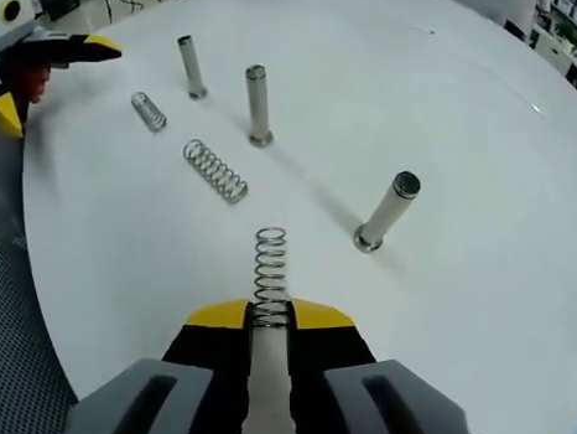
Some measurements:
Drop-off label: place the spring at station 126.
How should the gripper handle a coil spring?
Grip it gently and squarely so that the coils don't bend or spring out of the jaws.
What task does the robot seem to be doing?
It seems to be picking up metal springs, perhaps to fit them with the upright pins on the table.
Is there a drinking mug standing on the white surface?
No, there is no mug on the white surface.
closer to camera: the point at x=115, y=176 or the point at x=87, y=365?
the point at x=87, y=365
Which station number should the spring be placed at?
The spring should be placed at station 126.
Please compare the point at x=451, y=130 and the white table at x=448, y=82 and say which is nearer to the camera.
the point at x=451, y=130
